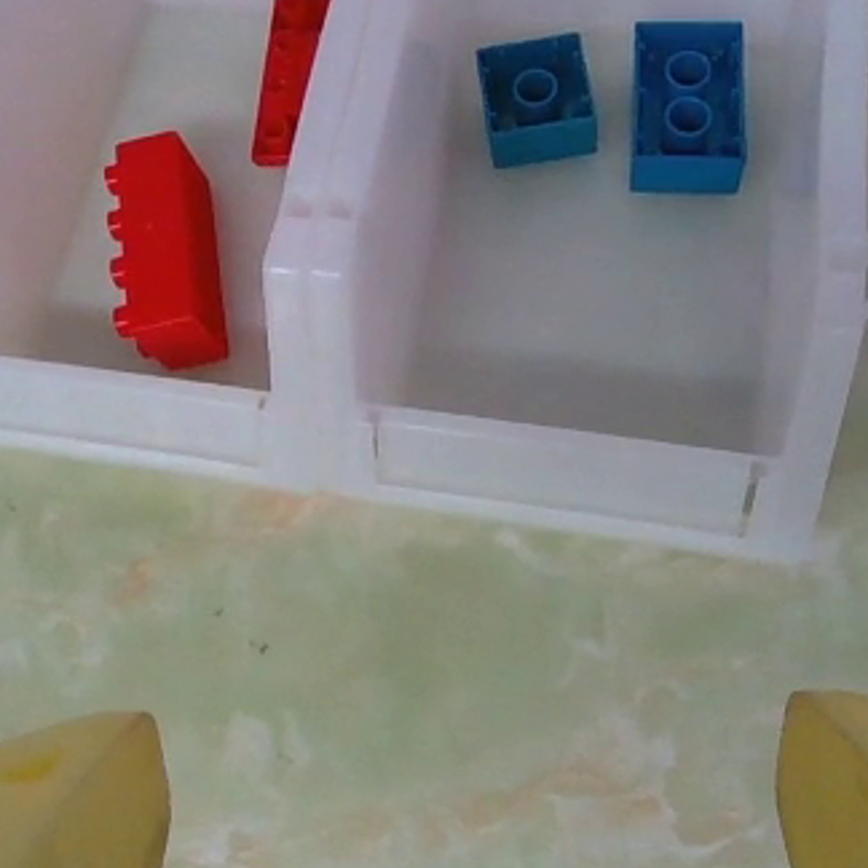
Q: Starting at the red lego at (296, 20) in the picture, which horizontal direction leads toward the blue brick at (689, 65), right or left?
A: Right
Q: A tray lid slides in from the camera's right side. Which is hidden last: the blue brick at (689, 65) or the red lego at (296, 20)?
A: The red lego
